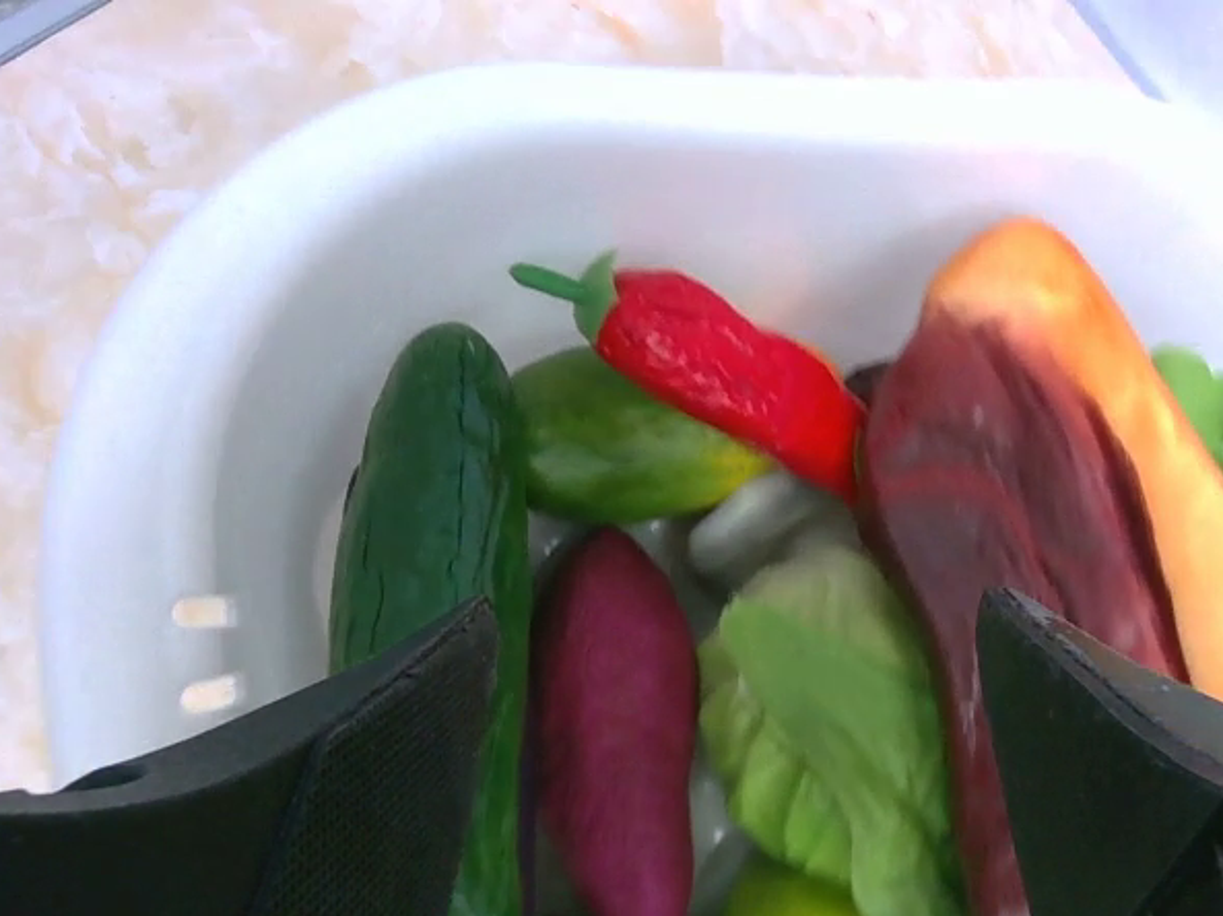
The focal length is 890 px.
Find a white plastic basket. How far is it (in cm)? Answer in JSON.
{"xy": [797, 186], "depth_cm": 20.0}
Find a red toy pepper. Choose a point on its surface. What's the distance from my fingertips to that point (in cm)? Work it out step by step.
Where the fingertips would meet: at (742, 611), depth ≈ 14.9 cm
Red toy pepper: at (724, 370), depth ≈ 21.7 cm
Forward = object depth − fingertip depth = 21.7 − 14.9 = 6.8 cm
Right of the fingertips ≈ -0.4 cm
Down from the fingertips ≈ -5.0 cm
Distance = √(forward² + right² + down²) = √(6.8² + (-0.4)² + (-5.0)²) = 8.4 cm
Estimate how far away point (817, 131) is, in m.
0.186
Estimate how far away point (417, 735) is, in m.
0.109
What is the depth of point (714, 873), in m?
0.274
